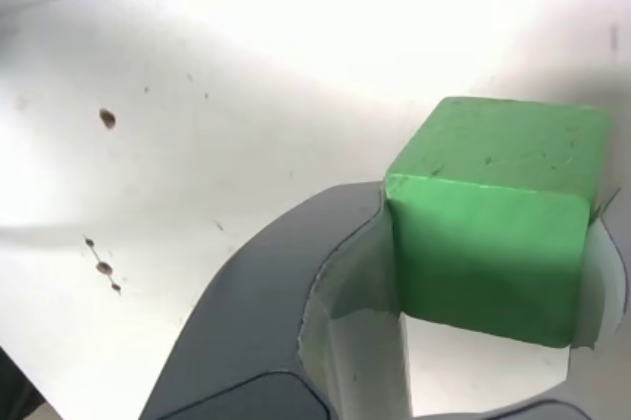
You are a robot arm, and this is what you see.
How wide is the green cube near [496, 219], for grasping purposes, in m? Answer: 0.038 m
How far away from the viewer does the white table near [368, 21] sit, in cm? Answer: 24.7 cm
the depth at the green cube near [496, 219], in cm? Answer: 10.7 cm
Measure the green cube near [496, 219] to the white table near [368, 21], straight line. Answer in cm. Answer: 17.0 cm
